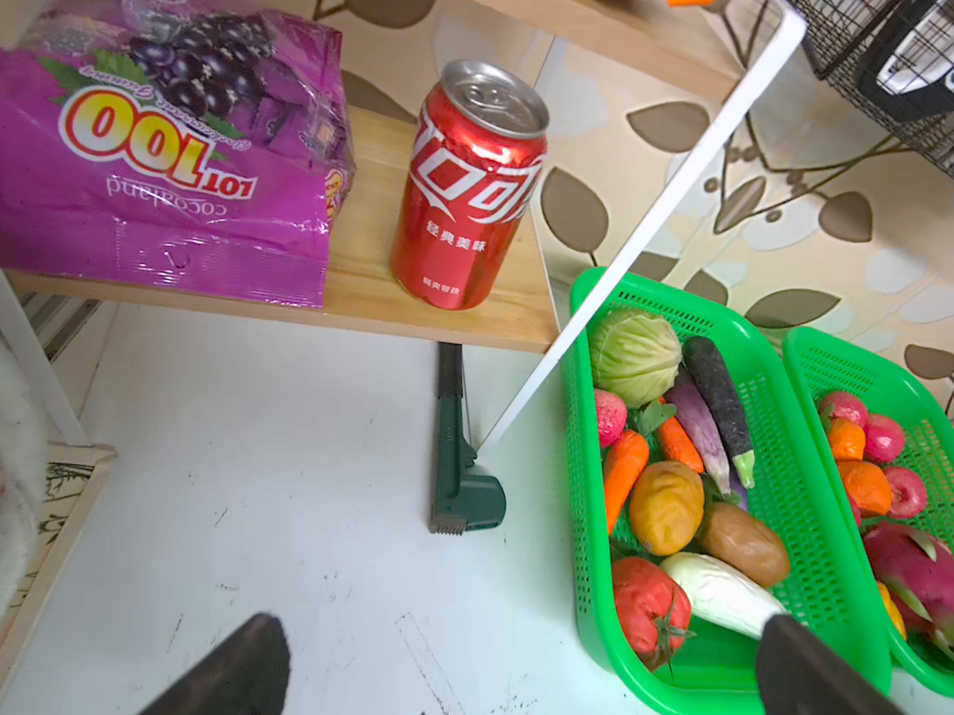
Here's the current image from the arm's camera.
If this photo were cut into a left photo and a right photo, which one, left or right, would the potato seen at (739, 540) mostly fit into?

right

In photo terms, if a rope tied to the potato is pulled rightwards, does the potato move toward the centre or away from the centre?

away from the centre

